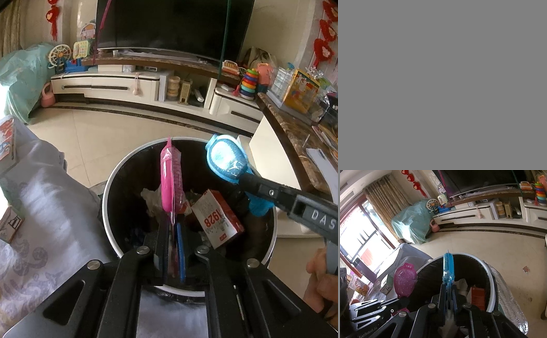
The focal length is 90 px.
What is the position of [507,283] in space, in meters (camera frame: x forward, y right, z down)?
(0.463, 0.393, 0.172)

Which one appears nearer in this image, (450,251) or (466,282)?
(466,282)

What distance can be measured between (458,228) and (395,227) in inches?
51.23

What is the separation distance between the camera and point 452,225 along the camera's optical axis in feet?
4.627

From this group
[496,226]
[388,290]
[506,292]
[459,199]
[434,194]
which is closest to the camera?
[388,290]

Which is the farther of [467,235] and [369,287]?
[467,235]

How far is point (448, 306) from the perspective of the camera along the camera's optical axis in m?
0.084

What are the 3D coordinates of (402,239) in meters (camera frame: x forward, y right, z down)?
(2.014, -0.935, -0.350)

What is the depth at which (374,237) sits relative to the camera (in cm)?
240.8

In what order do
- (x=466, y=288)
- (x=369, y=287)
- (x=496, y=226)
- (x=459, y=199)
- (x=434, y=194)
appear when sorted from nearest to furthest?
(x=466, y=288)
(x=369, y=287)
(x=496, y=226)
(x=459, y=199)
(x=434, y=194)

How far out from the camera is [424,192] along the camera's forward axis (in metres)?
1.471

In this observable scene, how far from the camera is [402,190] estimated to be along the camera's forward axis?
5.725 feet

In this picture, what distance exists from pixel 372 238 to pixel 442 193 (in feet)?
8.178

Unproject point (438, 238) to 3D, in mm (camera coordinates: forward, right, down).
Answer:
(1431, -84, -229)

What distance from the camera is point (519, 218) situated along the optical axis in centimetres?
66.9

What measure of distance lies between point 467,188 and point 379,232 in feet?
6.422

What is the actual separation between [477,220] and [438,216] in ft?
2.138

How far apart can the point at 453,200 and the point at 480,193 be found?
16.61 inches

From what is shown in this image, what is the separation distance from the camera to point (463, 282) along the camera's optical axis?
0.214 metres

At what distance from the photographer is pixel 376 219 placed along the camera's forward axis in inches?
67.71

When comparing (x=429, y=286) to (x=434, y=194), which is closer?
(x=429, y=286)

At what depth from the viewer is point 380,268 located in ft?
1.365

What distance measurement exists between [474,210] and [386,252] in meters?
2.834
